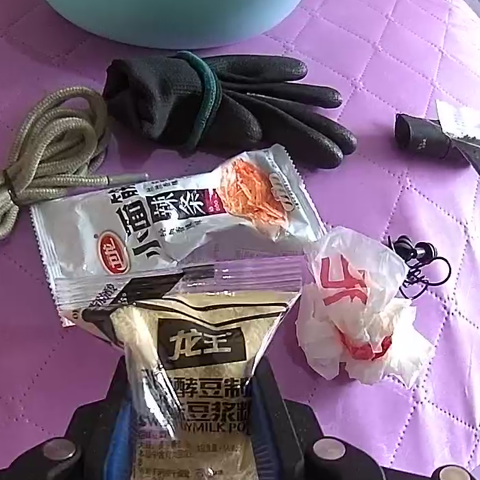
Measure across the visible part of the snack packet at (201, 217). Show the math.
Real size ≈ 13.9 cm
Opposite edges: (44, 265), (304, 187)
Apparent size = √((304 - 44)² + (265 - 187)²) = 271 px
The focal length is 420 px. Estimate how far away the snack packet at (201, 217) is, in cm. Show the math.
Depth = focal length × real size / apparent size = 420 × 13.9 / 271 = 21.5 cm
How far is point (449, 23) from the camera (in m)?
0.333
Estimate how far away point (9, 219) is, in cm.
19.9
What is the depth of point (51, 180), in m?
0.201
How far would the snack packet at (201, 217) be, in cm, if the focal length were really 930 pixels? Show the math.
Depth = focal length × real size / apparent size = 930 × 13.9 / 271 = 47.7 cm
